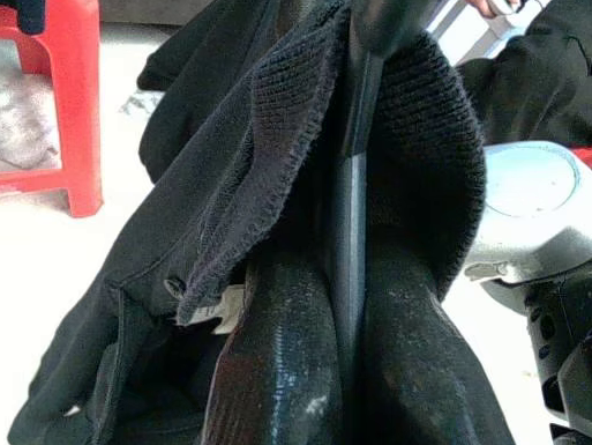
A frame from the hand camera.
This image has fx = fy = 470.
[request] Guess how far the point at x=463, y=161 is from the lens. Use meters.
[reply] Depth: 0.070 m.
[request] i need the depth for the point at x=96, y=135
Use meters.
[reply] Somewhere near 0.710 m.
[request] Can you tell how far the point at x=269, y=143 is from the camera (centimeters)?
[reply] Somewhere near 7.3 cm.
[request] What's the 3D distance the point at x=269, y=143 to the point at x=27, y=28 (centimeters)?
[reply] Around 51.0 cm.
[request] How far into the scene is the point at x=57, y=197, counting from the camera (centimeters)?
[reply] Roughly 82.4 cm from the viewpoint.
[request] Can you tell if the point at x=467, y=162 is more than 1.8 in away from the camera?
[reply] Yes.
